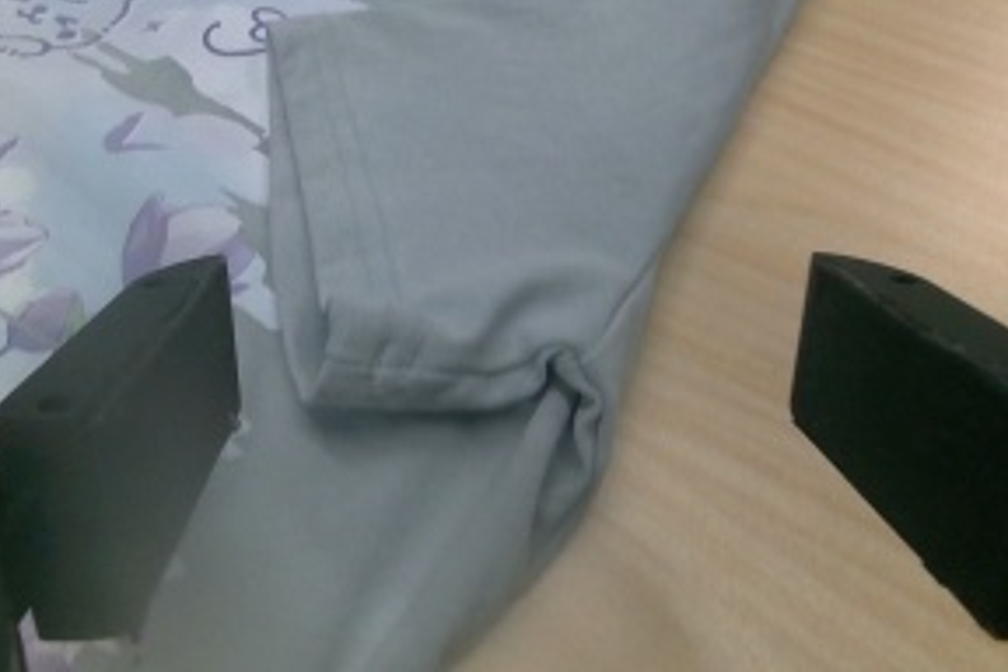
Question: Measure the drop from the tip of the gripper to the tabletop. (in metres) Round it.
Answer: 0.06

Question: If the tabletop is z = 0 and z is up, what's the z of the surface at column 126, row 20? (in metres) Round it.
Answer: 0.00

